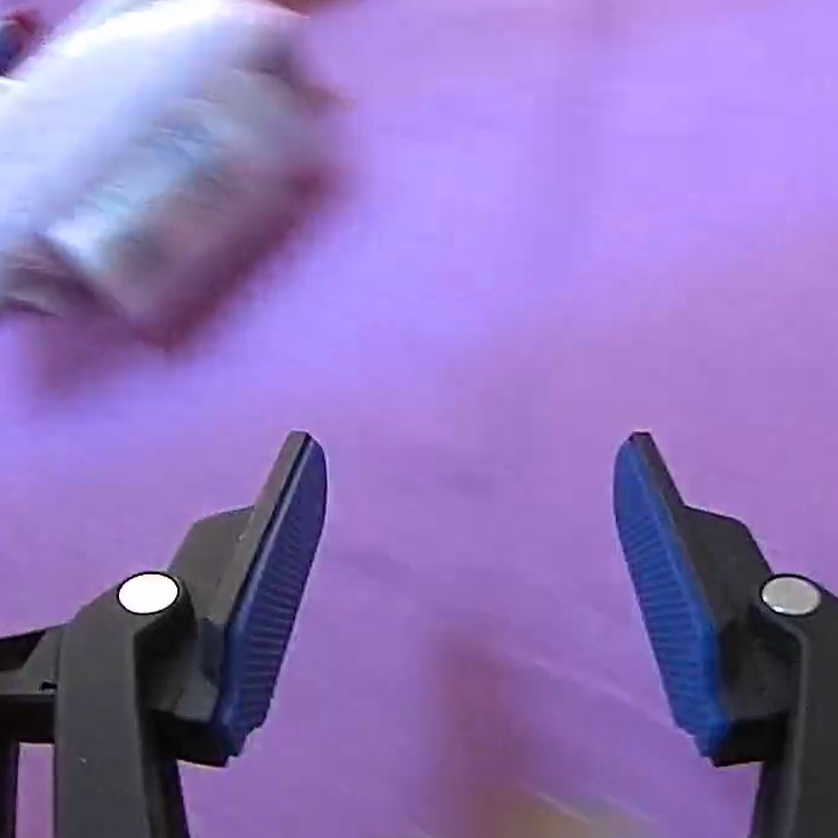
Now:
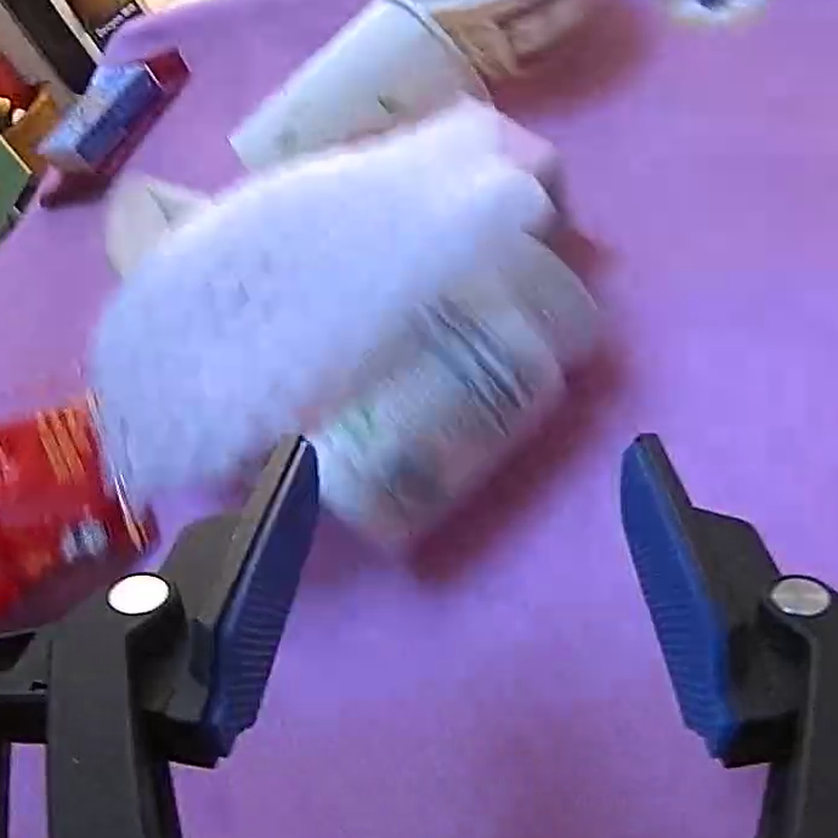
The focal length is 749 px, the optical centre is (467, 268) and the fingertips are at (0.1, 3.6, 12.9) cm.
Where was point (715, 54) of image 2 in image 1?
out of view
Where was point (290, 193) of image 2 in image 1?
[70, 50]
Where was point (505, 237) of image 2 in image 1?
[223, 66]
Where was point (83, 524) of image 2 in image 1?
out of view
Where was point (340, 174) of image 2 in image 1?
[112, 36]
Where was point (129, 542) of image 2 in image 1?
out of view
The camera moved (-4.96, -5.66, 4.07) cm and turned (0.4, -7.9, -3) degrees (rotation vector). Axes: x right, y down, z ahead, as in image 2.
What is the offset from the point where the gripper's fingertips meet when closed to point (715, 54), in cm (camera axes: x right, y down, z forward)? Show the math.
Match in image 1: out of view, so can't triangulate
Depth by eye ≈ 28.3 cm
Right of the camera ≈ 10.1 cm
Down from the camera ≈ -8.7 cm
From the fingertips = (right, down, depth) − fingertips = (10.1, -8.7, 28.3) − (0.1, 3.6, 12.9) = (10.0, -12.3, 15.4) cm
Between the fingers? no
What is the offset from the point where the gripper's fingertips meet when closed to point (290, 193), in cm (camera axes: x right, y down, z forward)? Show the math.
Match in image 1: (70, 50)
Lens distortion: too large to triangulate
Depth by eye ≈ 18.5 cm
Right of the camera = (x − centre x) × depth / focal length = (290 − 467) × 18.5 / 749 = -4.4 cm
Down from the camera = (y − centre y) × depth / focal length = (193 − 268) × 18.5 / 749 = -1.9 cm
From the fingertips = (right, down, depth) − fingertips = (-4.4, -1.9, 18.5) − (0.1, 3.6, 12.9) = (-4.5, -5.5, 5.6) cm
Between the fingers? no
